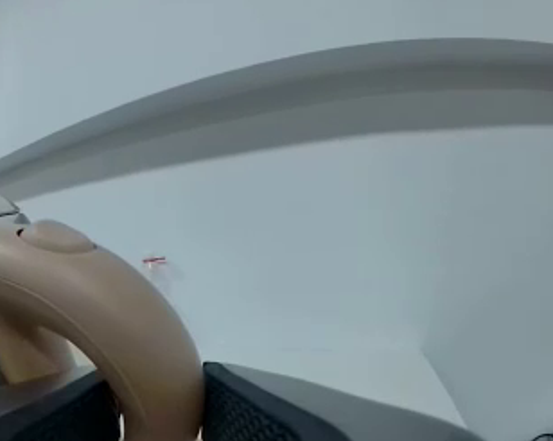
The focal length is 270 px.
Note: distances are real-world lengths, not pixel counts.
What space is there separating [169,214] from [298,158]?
38.0 cm

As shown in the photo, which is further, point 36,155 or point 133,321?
point 36,155

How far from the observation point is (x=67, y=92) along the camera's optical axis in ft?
1.850

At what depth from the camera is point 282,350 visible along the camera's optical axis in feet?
2.413

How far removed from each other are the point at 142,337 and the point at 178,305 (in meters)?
0.758

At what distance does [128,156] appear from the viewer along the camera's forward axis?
28.34 inches

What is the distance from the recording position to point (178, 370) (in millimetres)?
83

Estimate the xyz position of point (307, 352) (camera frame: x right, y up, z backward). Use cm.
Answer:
(10.1, -35.3, -72.7)

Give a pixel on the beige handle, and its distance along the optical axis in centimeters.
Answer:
[108,328], 6.8 centimeters

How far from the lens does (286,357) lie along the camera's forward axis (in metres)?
0.701

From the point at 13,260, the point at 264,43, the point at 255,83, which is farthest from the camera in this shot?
the point at 255,83

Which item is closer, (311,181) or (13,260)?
(13,260)

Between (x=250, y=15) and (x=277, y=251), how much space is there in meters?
0.552

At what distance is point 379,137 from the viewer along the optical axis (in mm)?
661

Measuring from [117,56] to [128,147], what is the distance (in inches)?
10.69

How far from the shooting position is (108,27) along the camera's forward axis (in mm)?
540

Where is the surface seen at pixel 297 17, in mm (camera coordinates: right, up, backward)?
(70, 411, -513)

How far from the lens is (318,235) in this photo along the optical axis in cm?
69.9
